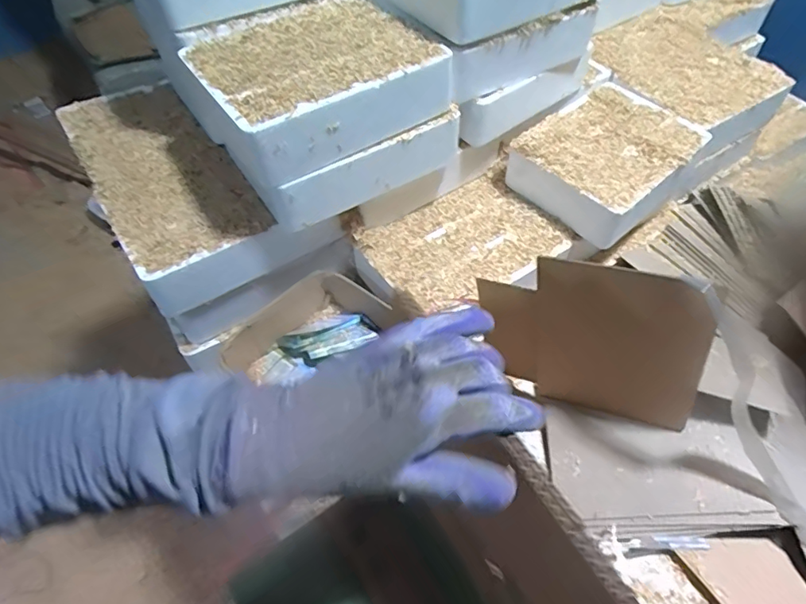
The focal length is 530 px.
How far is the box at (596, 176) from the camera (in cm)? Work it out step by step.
Edges: (543, 119), (665, 201)
Real size ≈ 21.2 cm
Size in the image = √((665 - 543)² + (201 - 119)²) = 147 px
Distance = focal length · real size / size in the image = 530 · 21.2 / 147 = 76.4 cm
